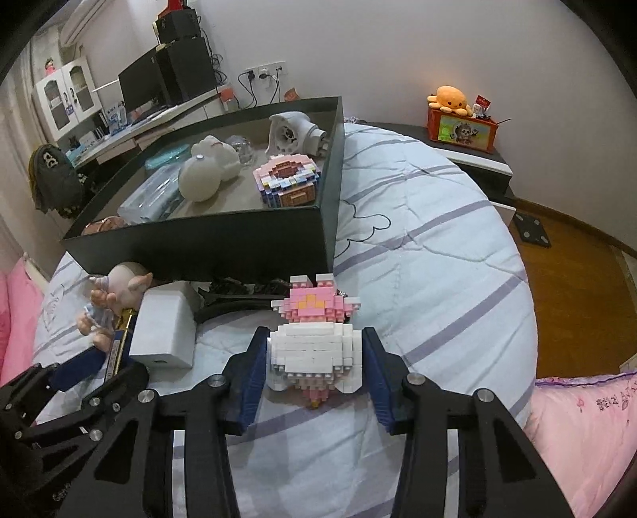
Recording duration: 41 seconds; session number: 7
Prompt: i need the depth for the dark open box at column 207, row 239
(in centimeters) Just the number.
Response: 12.3

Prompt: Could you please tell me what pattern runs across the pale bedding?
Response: Greyish-purple stripes

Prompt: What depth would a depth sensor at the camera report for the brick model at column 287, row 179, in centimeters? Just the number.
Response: 17.7

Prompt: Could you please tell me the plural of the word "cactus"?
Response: Cacti or cactuses

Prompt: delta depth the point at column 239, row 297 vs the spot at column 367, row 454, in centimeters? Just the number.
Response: 5.3

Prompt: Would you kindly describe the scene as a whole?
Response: A black gripper holds a pink and white figure made of small bricks above a pale, quilted surface. Behind it is a dark open box of assorted items, with a small figurine and a white object nearby. The room beyond has a desk with a monitor and speakers, a white cabinet and a wooden floor.

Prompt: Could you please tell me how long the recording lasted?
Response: The recording lasted 41 seconds.

